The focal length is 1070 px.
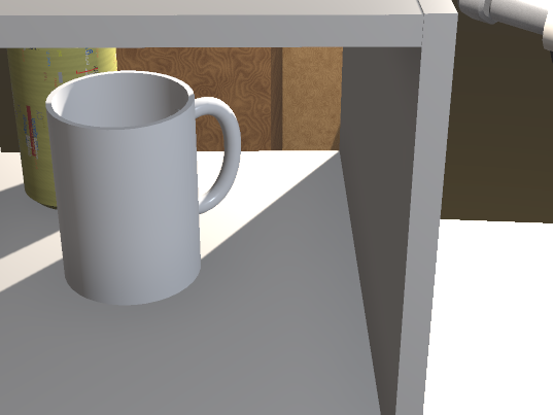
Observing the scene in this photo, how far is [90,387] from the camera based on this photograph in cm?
51.0

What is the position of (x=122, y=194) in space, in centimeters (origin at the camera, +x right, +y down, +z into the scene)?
(-7.8, -0.7, 53.7)

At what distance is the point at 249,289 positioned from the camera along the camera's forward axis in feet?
1.91

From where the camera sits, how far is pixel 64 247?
57.5 cm

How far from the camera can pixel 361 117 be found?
1.873ft

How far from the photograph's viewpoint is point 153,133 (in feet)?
1.73

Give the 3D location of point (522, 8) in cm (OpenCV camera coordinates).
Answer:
(28.0, -22.6, 120.7)

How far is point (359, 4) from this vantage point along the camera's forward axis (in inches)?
14.33

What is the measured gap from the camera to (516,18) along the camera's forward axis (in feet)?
3.99

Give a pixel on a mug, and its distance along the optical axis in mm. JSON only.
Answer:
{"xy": [133, 182], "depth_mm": 535}

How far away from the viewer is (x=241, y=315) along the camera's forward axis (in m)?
0.56
